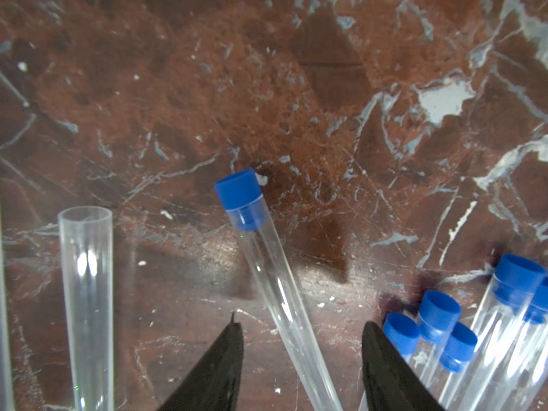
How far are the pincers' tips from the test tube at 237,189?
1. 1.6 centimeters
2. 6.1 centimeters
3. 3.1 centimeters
2
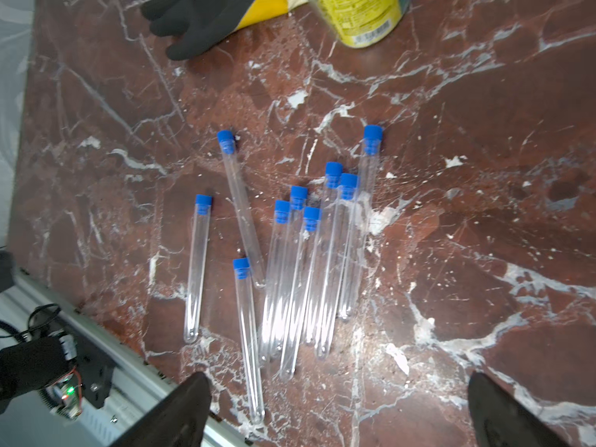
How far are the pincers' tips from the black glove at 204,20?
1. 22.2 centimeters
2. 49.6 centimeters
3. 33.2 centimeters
3
